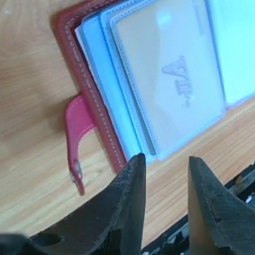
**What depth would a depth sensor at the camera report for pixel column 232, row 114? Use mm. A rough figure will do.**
268mm from the camera.

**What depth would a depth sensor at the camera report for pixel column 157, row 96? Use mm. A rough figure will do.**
213mm from the camera.

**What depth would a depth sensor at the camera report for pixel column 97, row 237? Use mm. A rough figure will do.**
76mm from the camera.

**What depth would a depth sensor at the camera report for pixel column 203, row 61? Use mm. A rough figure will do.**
221mm from the camera.

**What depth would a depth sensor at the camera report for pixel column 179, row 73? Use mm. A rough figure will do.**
216mm from the camera.

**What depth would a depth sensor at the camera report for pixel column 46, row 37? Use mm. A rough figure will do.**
181mm from the camera.

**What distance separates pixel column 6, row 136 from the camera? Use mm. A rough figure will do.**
About 190mm from the camera.

